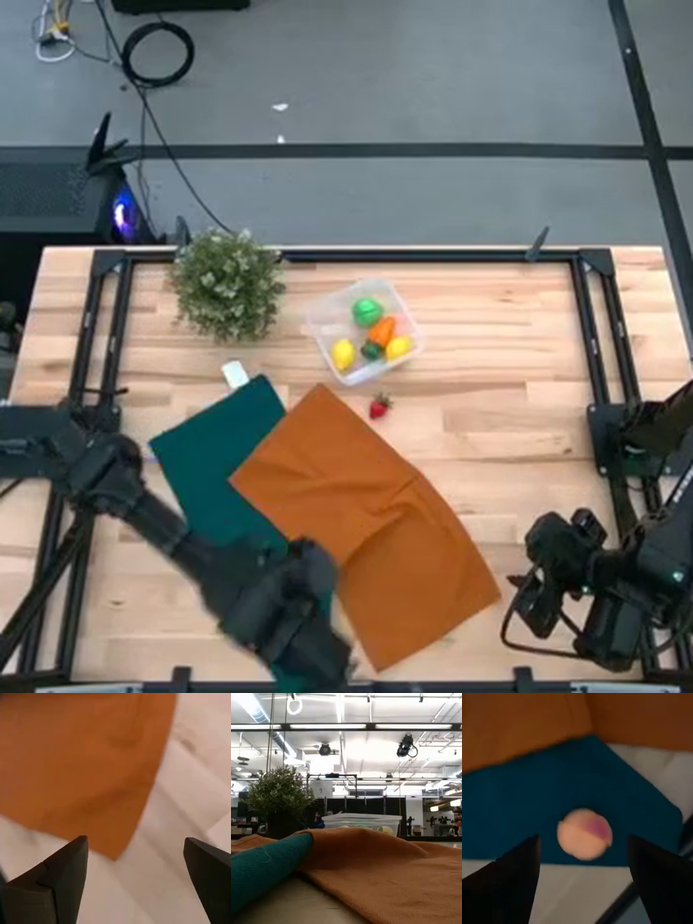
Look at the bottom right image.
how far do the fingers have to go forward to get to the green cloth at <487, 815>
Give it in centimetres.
13.3
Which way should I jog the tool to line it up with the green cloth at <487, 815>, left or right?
left
